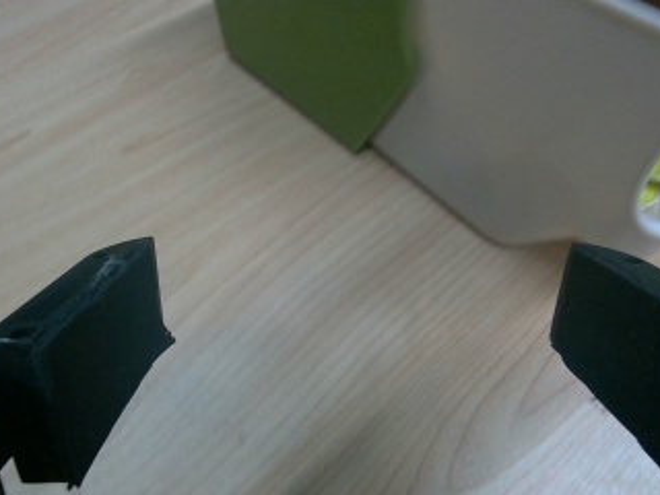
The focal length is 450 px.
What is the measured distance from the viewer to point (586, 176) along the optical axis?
14.7 centimetres

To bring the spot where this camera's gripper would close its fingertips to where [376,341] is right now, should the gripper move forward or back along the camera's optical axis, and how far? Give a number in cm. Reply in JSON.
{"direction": "forward", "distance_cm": 6.9}

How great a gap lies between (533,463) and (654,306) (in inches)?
4.35

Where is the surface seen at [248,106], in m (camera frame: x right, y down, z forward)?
(-0.048, -0.082, 0.259)

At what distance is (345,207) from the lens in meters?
0.219

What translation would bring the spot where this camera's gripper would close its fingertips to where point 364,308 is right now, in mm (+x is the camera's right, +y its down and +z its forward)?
(8, 18, 77)

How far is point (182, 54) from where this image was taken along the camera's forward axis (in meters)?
0.286

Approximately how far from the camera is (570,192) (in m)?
0.156

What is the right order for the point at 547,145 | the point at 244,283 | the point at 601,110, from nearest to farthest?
the point at 601,110 < the point at 547,145 < the point at 244,283

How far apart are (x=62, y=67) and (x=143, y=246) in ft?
0.869

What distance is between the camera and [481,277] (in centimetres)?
19.8

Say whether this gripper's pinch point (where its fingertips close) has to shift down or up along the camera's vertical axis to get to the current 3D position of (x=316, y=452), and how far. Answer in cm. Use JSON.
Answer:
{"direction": "down", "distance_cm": 6.7}

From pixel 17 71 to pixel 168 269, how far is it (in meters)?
0.196

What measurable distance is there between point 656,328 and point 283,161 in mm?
189

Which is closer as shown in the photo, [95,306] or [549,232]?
[95,306]

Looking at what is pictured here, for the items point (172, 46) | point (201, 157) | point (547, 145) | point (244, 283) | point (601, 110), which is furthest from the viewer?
point (172, 46)

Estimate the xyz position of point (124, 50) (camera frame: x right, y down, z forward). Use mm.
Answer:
(-136, -130, 291)

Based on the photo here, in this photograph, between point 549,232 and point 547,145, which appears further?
point 549,232

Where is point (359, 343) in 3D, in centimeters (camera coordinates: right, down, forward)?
(1.2, 3.9, 18.3)

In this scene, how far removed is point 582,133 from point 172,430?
17.3 centimetres

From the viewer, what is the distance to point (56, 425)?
6.3 cm

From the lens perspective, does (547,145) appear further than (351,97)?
No

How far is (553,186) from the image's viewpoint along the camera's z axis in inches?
6.28

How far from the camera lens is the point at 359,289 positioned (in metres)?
0.195

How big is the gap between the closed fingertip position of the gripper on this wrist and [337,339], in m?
0.076

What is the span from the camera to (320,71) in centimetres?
21.1

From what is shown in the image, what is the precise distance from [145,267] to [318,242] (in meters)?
0.124
